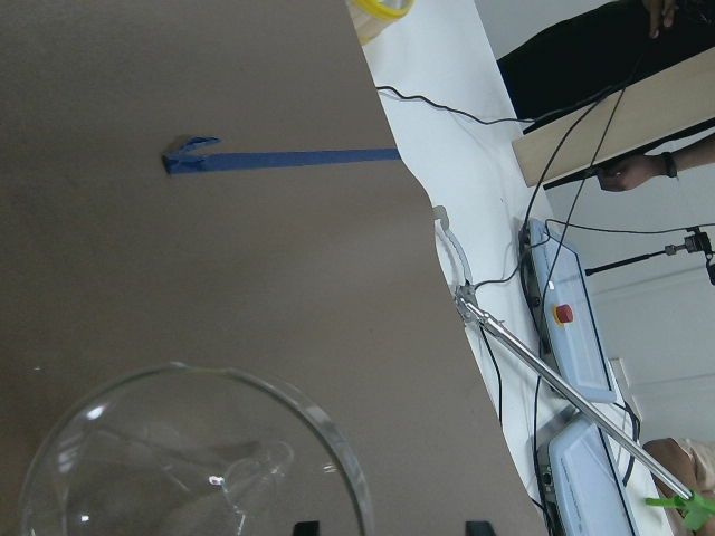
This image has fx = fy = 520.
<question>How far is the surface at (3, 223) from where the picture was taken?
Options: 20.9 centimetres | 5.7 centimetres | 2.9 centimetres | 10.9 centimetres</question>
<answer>20.9 centimetres</answer>
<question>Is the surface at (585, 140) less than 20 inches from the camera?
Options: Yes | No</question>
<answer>No</answer>
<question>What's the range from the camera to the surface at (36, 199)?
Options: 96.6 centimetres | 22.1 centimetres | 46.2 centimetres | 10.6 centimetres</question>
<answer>22.1 centimetres</answer>
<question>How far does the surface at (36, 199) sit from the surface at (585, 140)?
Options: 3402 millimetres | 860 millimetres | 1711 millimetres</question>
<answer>860 millimetres</answer>
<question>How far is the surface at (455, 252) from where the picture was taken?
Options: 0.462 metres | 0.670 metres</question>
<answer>0.670 metres</answer>
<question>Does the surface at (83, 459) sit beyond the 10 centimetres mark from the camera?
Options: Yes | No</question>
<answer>Yes</answer>
